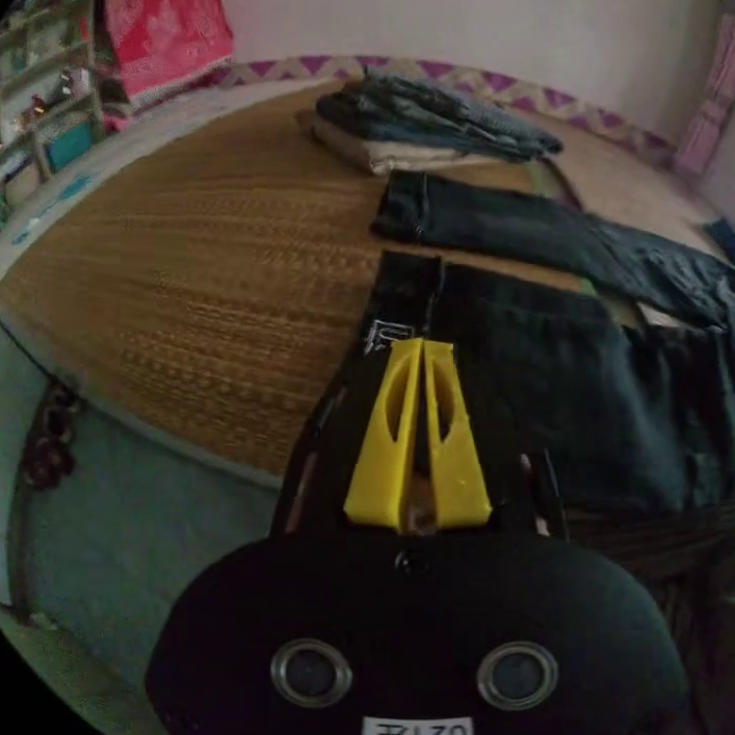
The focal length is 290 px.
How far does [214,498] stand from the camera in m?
0.165

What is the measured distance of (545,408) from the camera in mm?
179

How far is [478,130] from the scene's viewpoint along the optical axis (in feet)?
1.271

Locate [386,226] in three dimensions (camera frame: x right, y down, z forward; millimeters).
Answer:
(16, -153, 297)

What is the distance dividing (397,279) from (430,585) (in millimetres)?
224

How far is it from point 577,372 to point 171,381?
319 mm

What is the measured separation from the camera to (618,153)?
2.777ft

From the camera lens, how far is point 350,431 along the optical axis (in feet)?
0.282

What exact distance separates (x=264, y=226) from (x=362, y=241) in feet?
0.408

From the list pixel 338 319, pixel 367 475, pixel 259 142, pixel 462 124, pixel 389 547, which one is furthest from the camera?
pixel 259 142

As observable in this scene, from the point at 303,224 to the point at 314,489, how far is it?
0.318 m

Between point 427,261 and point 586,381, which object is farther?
point 427,261

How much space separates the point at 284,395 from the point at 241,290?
0.394 feet

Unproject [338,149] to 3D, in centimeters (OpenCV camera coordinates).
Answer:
(-6.5, -36.4, 41.8)

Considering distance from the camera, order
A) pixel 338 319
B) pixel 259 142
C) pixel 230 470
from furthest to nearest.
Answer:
pixel 259 142
pixel 338 319
pixel 230 470

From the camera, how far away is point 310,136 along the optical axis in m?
0.506

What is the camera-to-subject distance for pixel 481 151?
0.421 meters

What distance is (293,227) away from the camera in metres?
0.313

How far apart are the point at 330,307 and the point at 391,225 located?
12.9cm

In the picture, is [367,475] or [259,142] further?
[259,142]

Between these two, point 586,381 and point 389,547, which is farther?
point 586,381

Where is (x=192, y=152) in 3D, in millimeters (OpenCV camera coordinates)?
(-446, -485, 526)

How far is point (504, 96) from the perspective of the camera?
4.068 ft
